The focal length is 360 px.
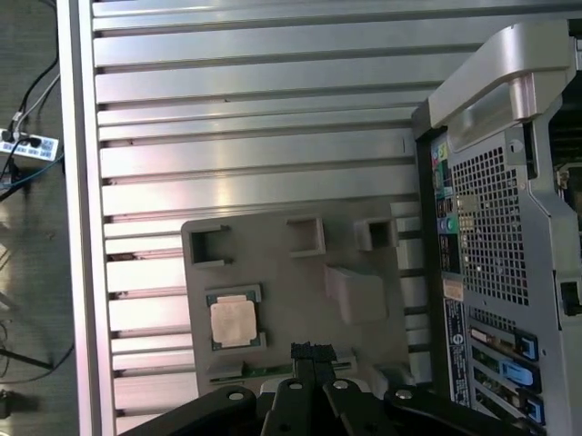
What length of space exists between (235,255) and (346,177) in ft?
0.461

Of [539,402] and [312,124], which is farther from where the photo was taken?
[312,124]

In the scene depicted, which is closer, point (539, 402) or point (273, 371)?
point (539, 402)

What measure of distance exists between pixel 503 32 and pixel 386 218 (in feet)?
0.549

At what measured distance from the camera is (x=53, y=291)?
1.171 m

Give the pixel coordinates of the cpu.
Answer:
[232,322]

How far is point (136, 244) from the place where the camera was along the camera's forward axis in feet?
1.219

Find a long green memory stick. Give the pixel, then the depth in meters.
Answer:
(264, 371), 0.355 meters

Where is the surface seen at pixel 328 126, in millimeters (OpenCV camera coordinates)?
(40, -102, 382)

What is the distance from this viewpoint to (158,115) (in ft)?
1.239

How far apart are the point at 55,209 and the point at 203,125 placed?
1053 millimetres

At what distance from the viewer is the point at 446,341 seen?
359mm

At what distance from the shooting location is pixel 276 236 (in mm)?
369

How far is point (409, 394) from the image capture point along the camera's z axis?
107 millimetres

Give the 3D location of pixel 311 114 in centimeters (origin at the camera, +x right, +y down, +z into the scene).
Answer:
(2.2, -11.4, 38.2)

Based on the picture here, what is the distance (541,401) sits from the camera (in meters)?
0.227

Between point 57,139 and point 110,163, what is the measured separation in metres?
1.007

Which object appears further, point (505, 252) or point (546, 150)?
point (505, 252)

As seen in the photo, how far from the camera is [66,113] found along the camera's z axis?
0.374m
